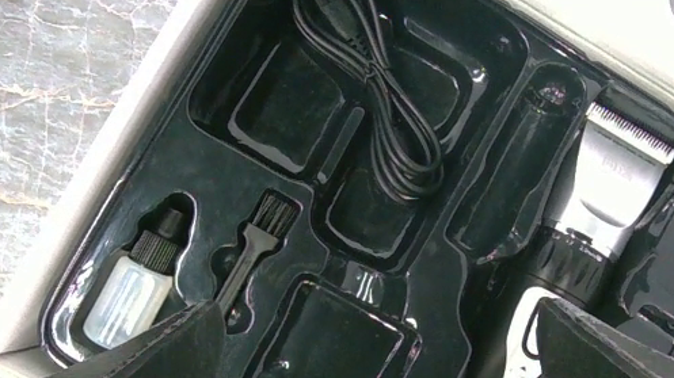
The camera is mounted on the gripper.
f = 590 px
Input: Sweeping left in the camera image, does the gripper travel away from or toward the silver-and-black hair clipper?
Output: Away from.
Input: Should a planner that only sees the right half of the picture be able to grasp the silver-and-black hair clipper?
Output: Yes.
